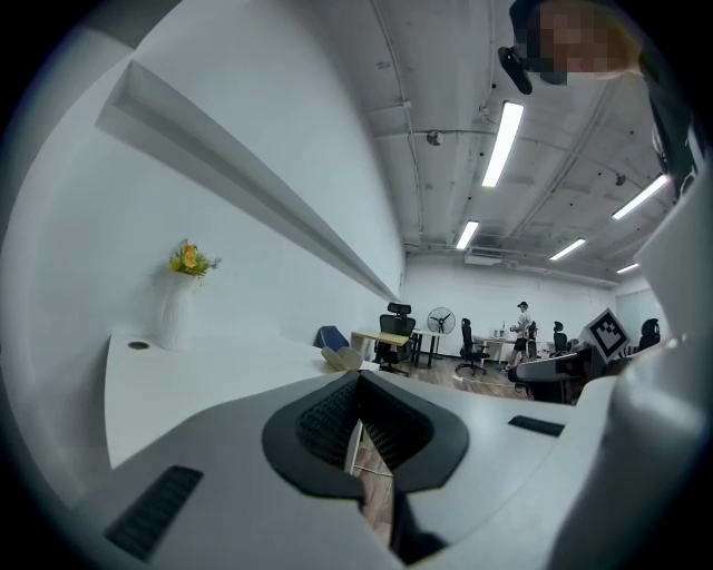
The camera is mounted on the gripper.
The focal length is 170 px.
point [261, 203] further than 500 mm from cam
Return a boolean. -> true
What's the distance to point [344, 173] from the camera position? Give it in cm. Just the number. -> 117.2
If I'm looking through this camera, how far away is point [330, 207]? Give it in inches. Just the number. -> 41.4
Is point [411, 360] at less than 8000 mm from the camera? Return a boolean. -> true
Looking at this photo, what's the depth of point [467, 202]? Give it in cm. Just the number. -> 298.3
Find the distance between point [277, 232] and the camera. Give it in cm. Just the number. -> 87.8
